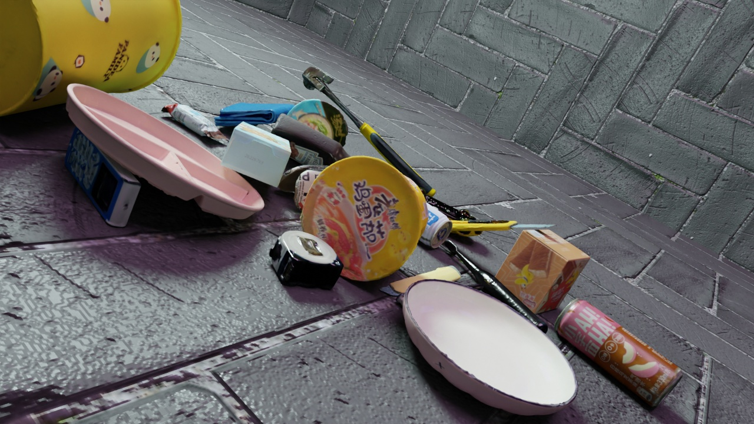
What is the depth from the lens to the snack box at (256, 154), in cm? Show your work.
Edge pixels: (228, 142), (286, 165)
Real size across the line of sight ≈ 8.4 cm
Size in pixels = √((286 − 228)² + (165 − 142)²) = 62 px
Focal length ≈ 540 px
Depth = focal length × real size / size in pixels = 540 × 8.4 / 62 = 73.2 cm
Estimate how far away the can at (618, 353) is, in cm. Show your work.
Edge pixels: (564, 308), (670, 391)
Real size across the line of sight ≈ 17.0 cm
Size in pixels = √((670 − 564)² + (391 − 308)²) = 135 px
Depth = focal length × real size / size in pixels = 540 × 17.0 / 135 = 68.0 cm
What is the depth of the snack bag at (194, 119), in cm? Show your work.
Edge pixels: (168, 104), (225, 139)
Real size across the line of sight ≈ 10.1 cm
Size in pixels = √((225 − 168)² + (139 − 104)²) = 67 px
Depth = focal length × real size / size in pixels = 540 × 10.1 / 67 = 81.4 cm
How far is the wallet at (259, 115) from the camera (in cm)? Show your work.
Edge pixels: (215, 117), (287, 113)
Real size across the line of sight ≈ 12.1 cm
Size in pixels = √((287 − 215)² + (117 − 113)²) = 72 px
Depth = focal length × real size / size in pixels = 540 × 12.1 / 72 = 90.8 cm
